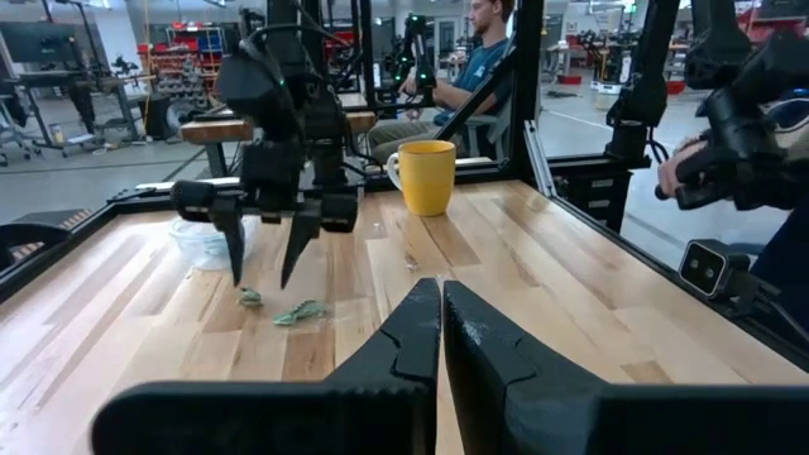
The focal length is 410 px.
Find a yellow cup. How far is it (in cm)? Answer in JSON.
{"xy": [422, 178], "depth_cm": 60.3}
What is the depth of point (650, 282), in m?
0.44
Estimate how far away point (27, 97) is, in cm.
428.9
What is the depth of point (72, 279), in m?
0.49
